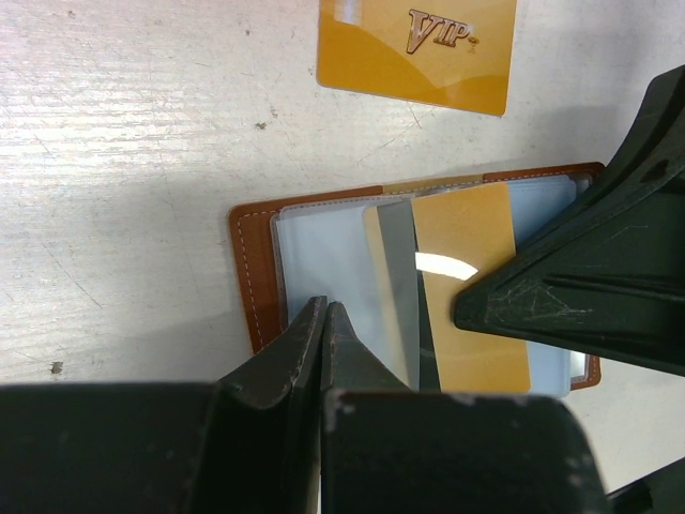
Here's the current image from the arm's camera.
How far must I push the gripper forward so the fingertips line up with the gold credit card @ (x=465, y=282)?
roughly 1.5 cm
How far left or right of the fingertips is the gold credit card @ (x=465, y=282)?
5.2 cm right
